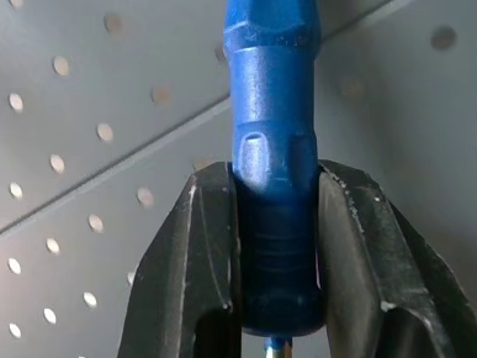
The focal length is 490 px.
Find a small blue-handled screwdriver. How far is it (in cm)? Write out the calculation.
Position in the image: (271, 85)
Edge pixels: (231, 125), (313, 124)
Size in the image = sqrt((313 - 231)^2 + (125 - 124)^2) = 82 px
Actual size: about 1.6 cm
Distance = focal length * actual size / size in the image = 490 * 1.6 / 82 = 9.6 cm
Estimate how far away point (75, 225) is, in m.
0.169
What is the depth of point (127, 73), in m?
0.141
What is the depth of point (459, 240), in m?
0.123
